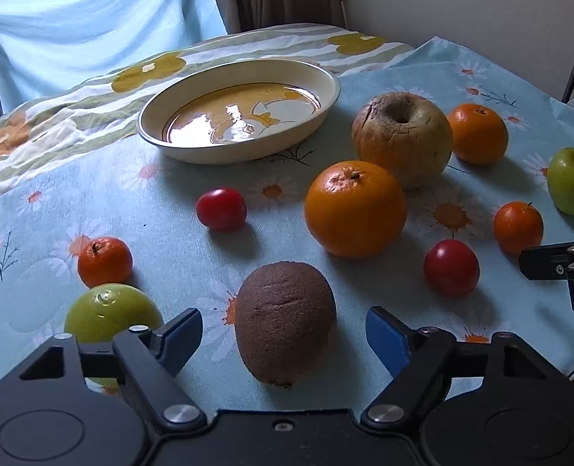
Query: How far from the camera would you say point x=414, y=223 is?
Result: 9 inches.
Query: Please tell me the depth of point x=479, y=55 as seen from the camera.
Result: The depth is 16 inches.
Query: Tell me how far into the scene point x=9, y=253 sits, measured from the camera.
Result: Estimated at 10 inches.
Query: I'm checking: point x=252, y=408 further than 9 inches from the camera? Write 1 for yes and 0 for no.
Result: 0
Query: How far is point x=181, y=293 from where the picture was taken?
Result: 8 inches or so.
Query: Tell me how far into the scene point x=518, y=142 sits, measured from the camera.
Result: I'd estimate 11 inches.
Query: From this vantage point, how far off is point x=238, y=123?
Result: Depth: 13 inches.
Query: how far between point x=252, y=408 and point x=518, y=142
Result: About 13 inches, straight-line.
